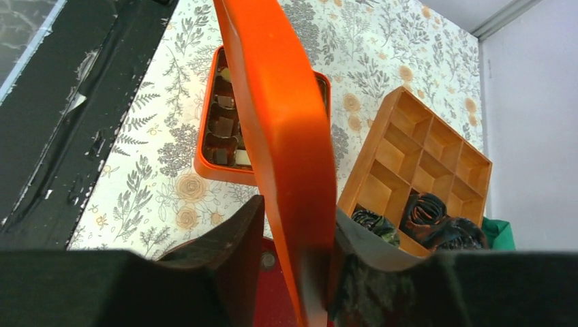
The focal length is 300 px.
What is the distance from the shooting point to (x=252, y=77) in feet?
0.227

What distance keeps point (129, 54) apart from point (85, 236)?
249 millimetres

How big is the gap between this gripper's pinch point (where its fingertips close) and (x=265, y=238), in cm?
25.7

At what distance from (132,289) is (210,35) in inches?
19.70

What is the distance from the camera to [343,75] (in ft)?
1.847

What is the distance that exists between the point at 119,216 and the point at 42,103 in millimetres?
165

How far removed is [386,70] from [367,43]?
69 millimetres

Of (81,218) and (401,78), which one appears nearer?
(81,218)

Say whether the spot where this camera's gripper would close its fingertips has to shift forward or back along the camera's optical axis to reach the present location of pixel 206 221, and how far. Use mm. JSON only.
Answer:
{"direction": "forward", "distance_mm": 246}

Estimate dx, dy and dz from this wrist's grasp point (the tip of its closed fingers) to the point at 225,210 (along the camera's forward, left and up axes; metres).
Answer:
(0.260, 0.091, -0.042)

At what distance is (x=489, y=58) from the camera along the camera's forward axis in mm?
785

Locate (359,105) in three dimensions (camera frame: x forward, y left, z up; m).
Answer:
(0.560, -0.129, 0.116)

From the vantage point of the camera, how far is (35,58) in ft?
1.179

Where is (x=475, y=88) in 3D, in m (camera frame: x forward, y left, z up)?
(0.733, -0.461, 0.196)

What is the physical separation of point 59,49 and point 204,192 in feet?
0.849

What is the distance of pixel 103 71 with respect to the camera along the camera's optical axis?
0.391 metres

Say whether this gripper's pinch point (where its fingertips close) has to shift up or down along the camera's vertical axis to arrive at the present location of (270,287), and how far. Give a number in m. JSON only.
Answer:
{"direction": "down", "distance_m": 0.147}

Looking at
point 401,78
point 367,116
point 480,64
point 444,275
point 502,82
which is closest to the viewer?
point 444,275

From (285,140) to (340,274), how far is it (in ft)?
0.153

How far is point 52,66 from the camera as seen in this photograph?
0.365 m

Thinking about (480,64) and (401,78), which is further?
(480,64)

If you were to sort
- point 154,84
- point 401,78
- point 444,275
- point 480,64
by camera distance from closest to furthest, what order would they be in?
point 444,275 < point 154,84 < point 401,78 < point 480,64

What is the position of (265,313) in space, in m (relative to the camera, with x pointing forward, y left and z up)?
(0.390, 0.035, -0.194)

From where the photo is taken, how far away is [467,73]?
736 millimetres

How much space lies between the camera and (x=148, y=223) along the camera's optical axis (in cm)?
36.7

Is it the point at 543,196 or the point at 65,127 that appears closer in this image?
the point at 65,127

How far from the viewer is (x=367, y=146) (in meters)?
0.519
